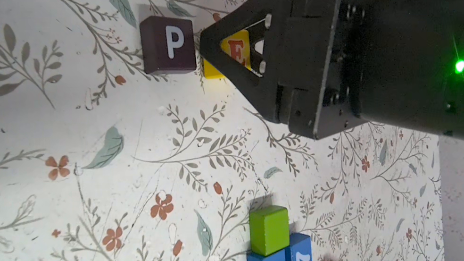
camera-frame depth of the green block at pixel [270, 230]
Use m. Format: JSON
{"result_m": 0.246}
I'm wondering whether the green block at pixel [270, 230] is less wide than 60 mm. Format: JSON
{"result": true}
